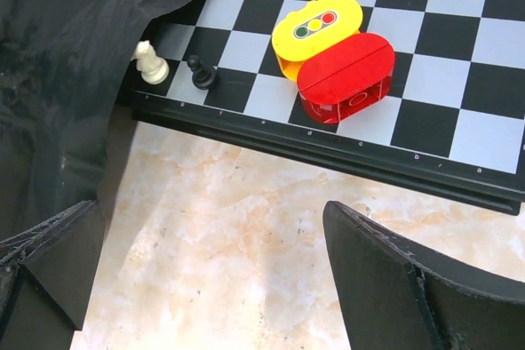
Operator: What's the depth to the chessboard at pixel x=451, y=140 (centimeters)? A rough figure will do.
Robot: ~25 centimeters
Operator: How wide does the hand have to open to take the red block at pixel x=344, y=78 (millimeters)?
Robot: ~65 millimeters
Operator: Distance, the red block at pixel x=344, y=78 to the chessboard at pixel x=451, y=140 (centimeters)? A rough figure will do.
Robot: ~8 centimeters
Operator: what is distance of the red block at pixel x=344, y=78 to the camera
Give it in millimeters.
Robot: ~247 millimeters
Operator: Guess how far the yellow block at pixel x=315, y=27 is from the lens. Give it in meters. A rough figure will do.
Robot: ~0.26 meters
